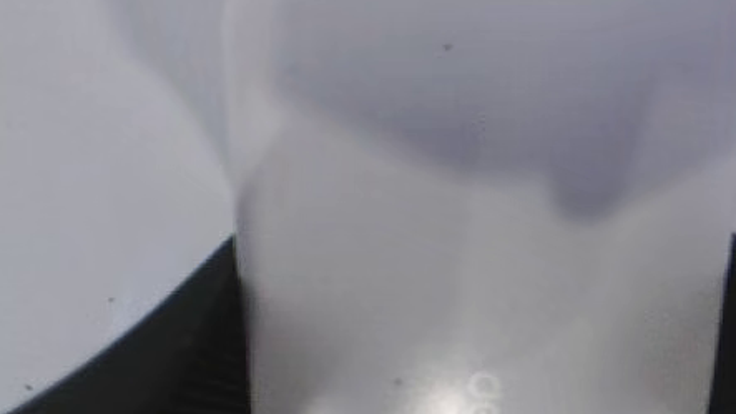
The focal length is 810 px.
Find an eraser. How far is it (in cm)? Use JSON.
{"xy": [485, 107], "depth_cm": 10.2}
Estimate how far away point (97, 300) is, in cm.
13.7
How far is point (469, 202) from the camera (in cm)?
10.4
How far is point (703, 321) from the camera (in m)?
0.106
